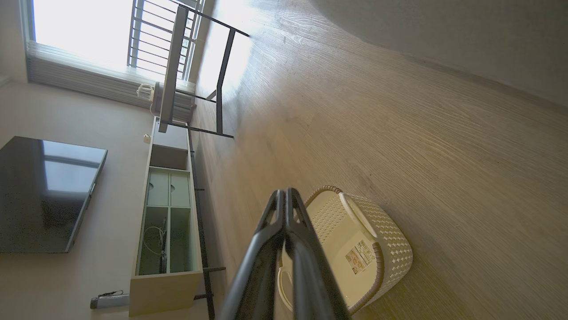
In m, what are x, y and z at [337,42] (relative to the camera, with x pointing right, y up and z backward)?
(0.186, 0.404, -0.752)

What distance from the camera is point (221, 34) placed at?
241.2 cm

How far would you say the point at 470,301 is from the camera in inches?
13.96

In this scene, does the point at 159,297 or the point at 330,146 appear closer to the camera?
the point at 330,146

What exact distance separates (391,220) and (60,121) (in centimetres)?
336.3

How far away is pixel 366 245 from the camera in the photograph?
1.727 ft

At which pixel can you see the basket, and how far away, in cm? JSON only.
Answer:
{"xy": [390, 240], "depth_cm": 40.3}

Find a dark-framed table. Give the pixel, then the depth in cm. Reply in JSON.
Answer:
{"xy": [173, 71], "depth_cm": 120.7}

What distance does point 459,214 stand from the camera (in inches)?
15.35

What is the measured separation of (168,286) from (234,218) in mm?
493

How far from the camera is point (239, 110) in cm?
152.6

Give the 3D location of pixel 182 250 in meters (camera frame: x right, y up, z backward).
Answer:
(-0.714, -0.635, -1.564)

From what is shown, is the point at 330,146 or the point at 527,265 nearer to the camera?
the point at 527,265

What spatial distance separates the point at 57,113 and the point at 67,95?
0.542 meters

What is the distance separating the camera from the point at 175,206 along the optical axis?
1.563 meters

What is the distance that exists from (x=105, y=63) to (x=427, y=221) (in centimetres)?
414.0

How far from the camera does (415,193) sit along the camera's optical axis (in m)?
0.463

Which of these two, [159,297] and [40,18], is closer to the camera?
[159,297]

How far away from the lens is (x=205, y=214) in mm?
1874

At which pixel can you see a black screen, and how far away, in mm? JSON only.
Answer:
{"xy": [44, 191], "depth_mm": 1555}
